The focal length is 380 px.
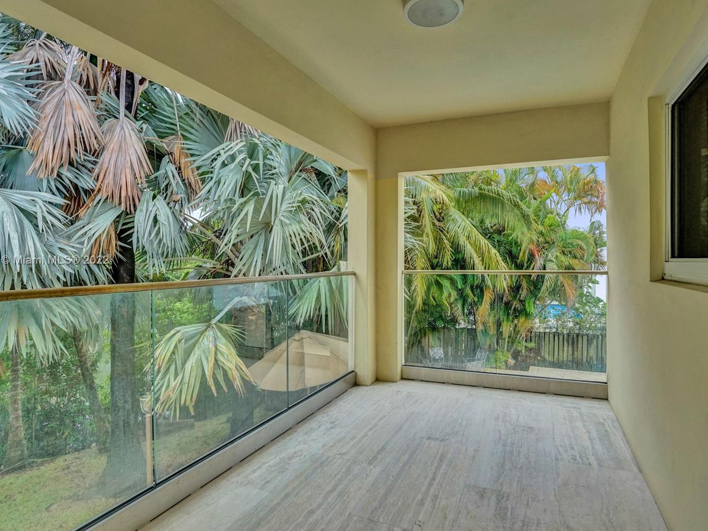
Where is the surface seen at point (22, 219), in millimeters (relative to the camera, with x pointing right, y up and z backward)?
(-3215, 449, -3858)

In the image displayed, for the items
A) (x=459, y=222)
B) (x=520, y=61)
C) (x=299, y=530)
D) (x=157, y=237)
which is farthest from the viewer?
(x=459, y=222)

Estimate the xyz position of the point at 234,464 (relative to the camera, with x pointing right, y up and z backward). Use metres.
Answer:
(-0.72, -1.19, -2.35)

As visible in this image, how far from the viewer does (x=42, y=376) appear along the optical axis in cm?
151

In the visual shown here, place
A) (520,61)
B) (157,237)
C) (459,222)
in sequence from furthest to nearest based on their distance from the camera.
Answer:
(459,222) → (157,237) → (520,61)

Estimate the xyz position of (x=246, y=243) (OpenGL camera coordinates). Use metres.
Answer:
(-1.34, 0.27, -4.87)

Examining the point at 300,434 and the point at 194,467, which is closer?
the point at 194,467

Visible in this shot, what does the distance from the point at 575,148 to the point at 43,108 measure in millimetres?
5283

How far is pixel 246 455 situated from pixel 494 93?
10.6 feet

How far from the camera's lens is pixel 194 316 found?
218 centimetres

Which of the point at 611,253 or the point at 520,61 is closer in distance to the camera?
the point at 520,61

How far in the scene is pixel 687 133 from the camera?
172 cm

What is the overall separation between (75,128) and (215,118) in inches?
59.6

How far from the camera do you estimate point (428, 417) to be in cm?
304

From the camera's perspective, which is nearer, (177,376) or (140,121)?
(177,376)

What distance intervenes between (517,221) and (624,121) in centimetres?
426

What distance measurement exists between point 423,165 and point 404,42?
1.53 metres

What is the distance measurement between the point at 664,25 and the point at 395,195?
2.51m

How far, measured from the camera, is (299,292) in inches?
122

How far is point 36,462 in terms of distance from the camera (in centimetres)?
150

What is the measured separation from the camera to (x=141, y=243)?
15.2 ft

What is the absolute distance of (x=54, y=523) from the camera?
5.09 feet

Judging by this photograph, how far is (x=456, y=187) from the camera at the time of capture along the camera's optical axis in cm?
686
